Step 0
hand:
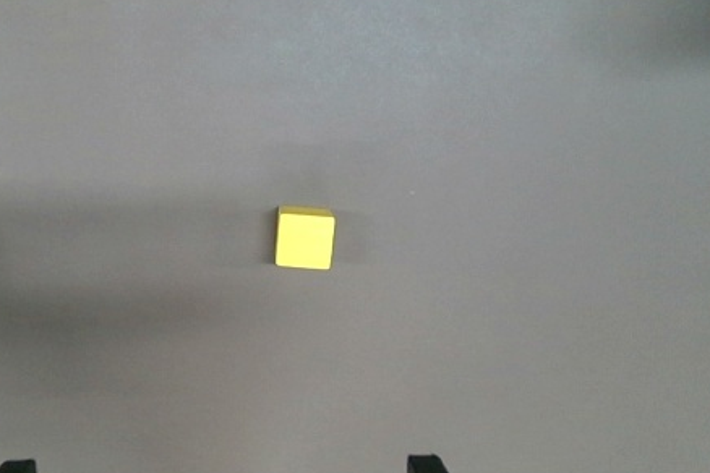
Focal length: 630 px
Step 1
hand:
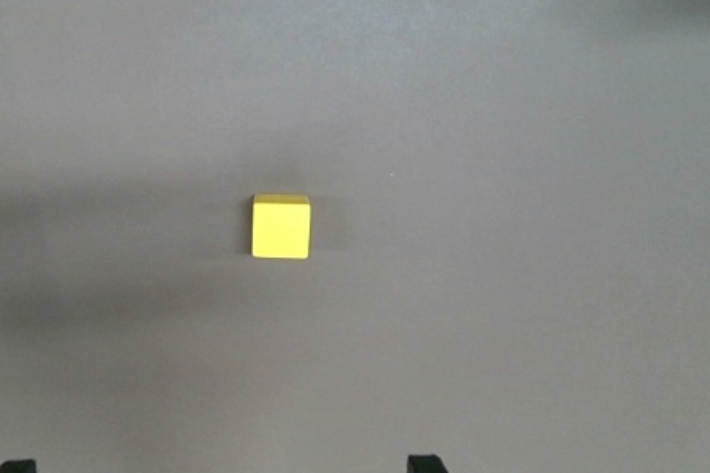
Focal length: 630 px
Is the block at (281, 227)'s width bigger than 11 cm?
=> No.
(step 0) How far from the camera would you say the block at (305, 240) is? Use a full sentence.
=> The distance between the lens and the block at (305, 240) is 56.5 cm.
